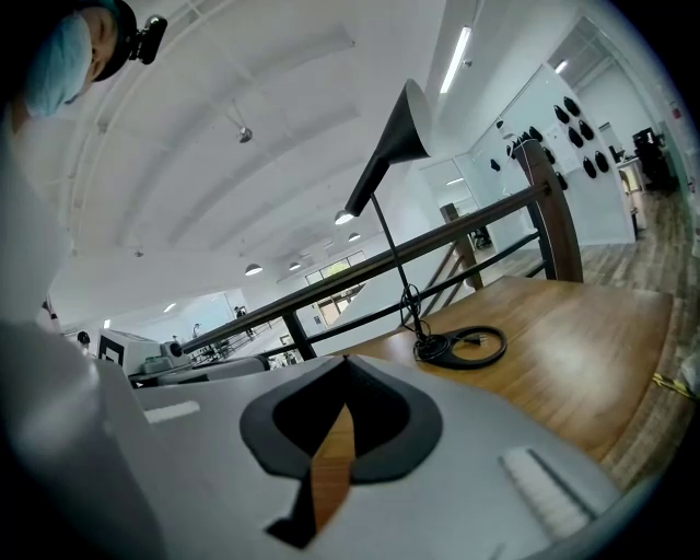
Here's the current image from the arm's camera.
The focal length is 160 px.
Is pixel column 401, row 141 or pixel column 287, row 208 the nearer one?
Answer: pixel column 401, row 141
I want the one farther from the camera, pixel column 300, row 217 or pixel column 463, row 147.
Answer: pixel column 300, row 217
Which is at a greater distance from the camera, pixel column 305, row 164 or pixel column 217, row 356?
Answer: pixel column 217, row 356
